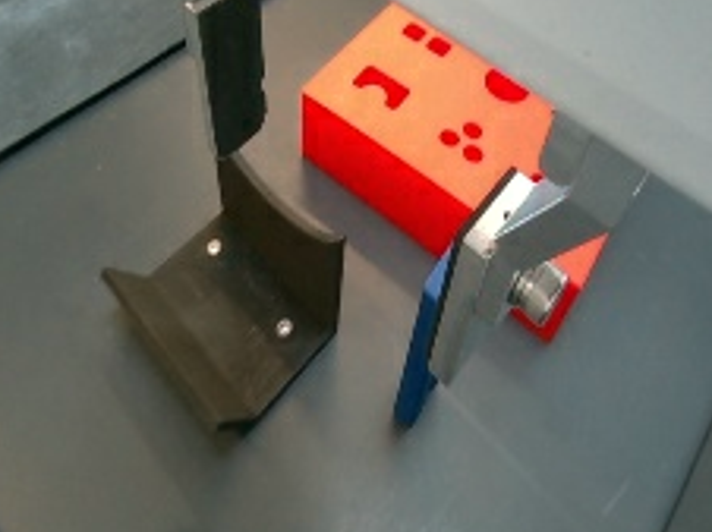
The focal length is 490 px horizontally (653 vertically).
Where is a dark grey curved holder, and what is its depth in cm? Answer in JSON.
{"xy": [218, 322], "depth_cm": 34.1}
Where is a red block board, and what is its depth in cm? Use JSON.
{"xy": [407, 118], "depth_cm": 37.3}
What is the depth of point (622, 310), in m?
0.360
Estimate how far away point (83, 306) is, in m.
0.354
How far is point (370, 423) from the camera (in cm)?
31.8
